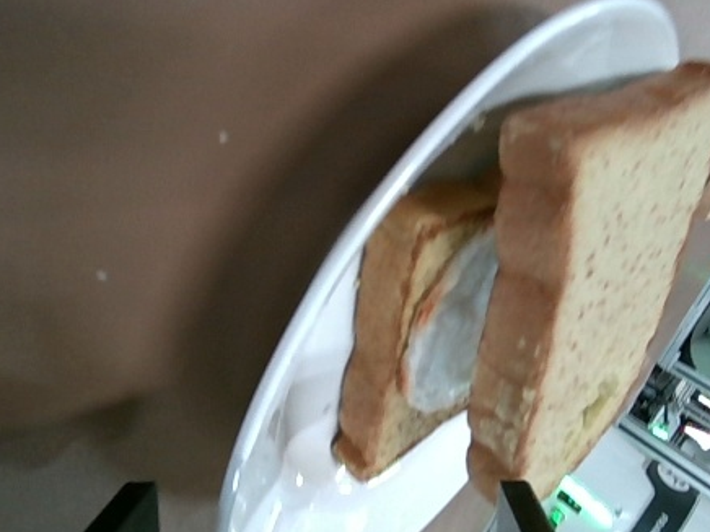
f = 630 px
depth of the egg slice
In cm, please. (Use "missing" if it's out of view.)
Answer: The range from the camera to the egg slice is 18.9 centimetres.
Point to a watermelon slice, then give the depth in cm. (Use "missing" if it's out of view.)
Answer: missing
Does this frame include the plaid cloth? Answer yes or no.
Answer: no
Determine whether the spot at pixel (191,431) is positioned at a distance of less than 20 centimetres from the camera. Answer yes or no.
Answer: yes
